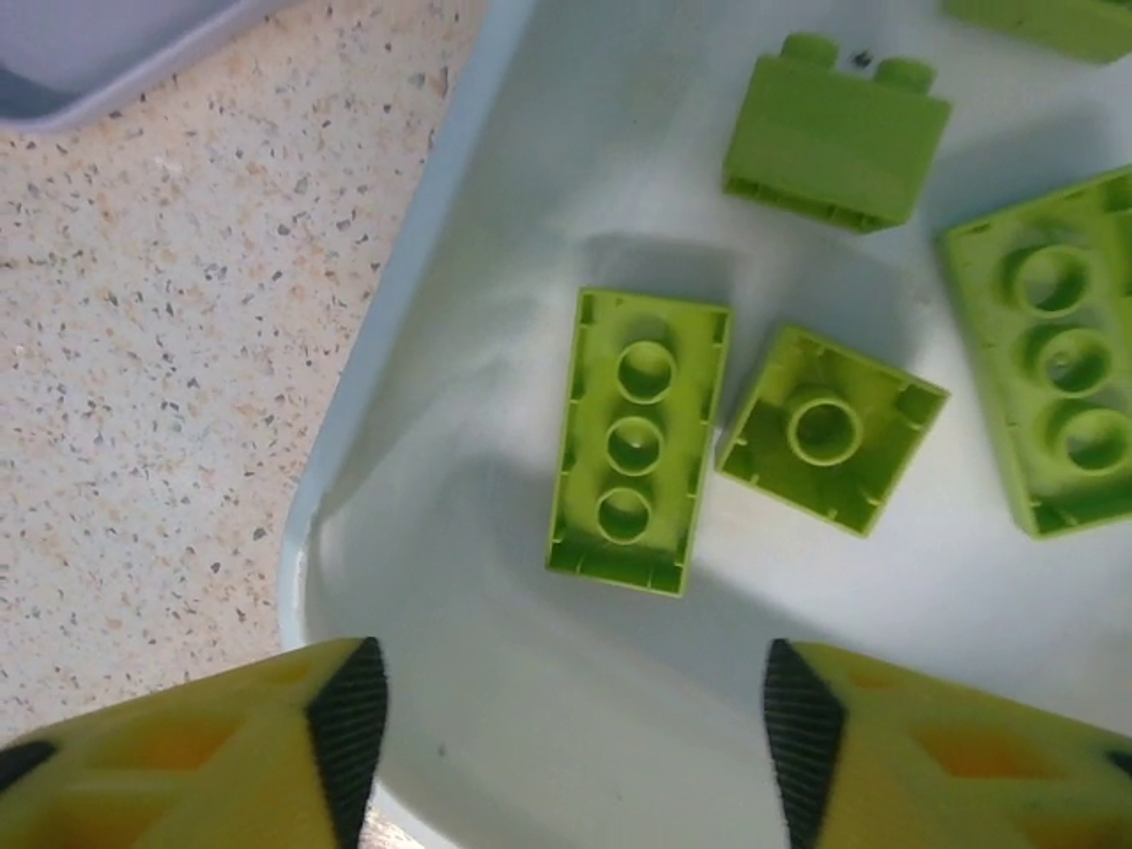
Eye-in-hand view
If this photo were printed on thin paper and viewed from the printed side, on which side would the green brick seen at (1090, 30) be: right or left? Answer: Right
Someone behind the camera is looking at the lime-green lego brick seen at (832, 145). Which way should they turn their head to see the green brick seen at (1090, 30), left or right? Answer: Right
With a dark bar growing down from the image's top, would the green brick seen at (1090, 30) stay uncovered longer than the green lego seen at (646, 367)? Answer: No
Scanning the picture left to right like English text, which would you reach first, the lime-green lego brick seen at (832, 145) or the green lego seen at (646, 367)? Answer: The green lego
